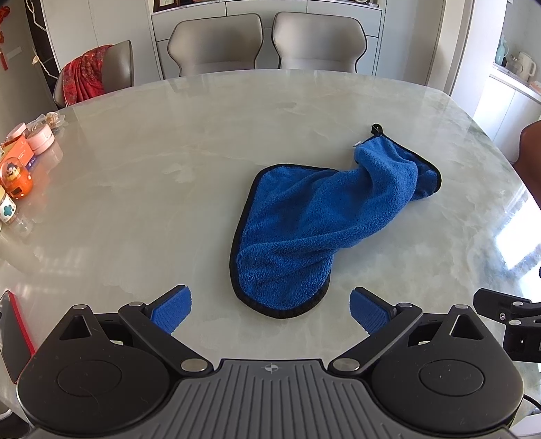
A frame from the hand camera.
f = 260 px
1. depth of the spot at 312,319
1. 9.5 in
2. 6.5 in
1.
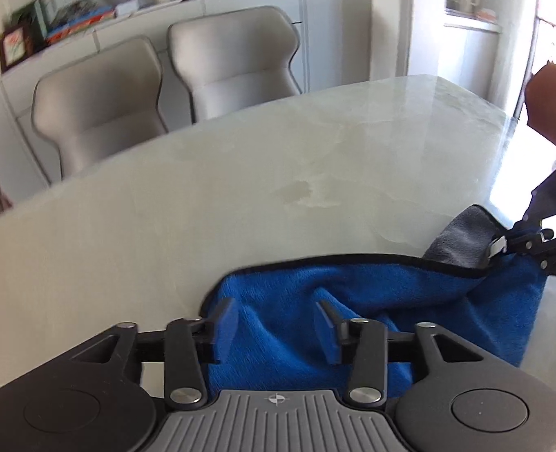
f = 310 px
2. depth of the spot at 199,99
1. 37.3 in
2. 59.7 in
1.
